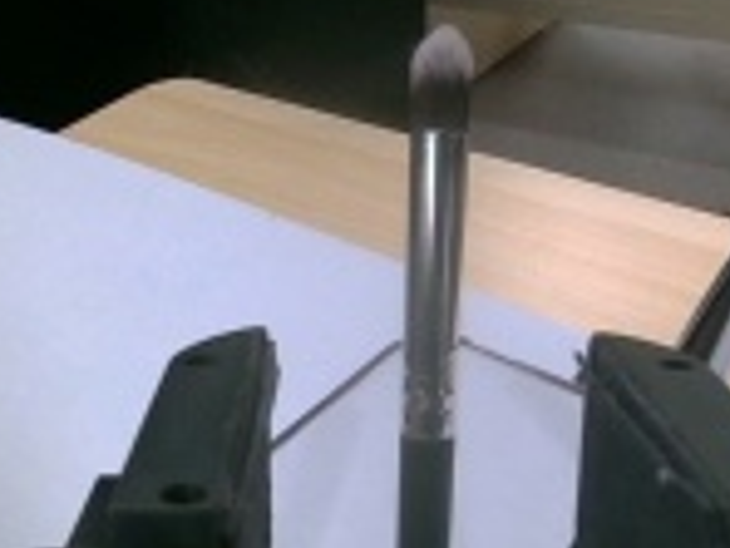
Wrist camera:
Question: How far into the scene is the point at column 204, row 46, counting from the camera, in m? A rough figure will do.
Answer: roughly 1.05m

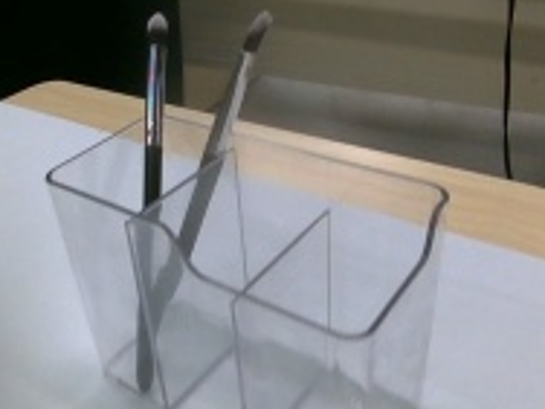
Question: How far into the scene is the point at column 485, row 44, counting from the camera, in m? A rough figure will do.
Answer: roughly 1.39m

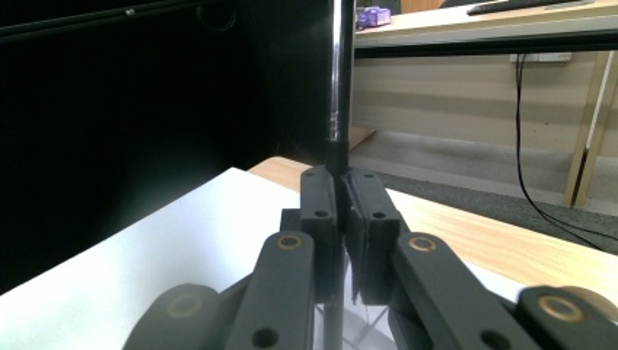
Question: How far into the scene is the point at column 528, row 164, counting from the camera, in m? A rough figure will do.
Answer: roughly 1.54m

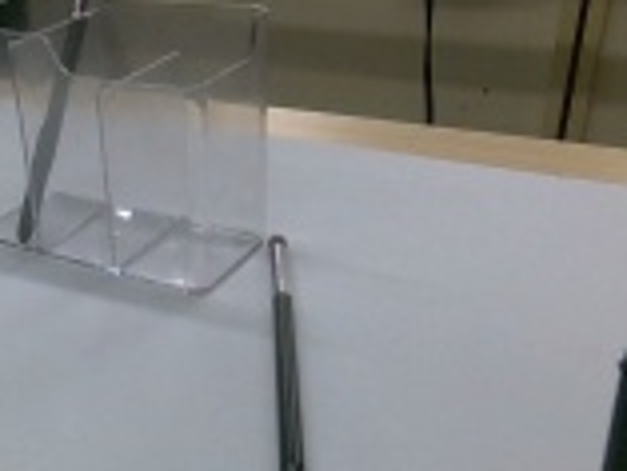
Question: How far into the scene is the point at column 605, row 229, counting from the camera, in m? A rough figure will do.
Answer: roughly 0.40m

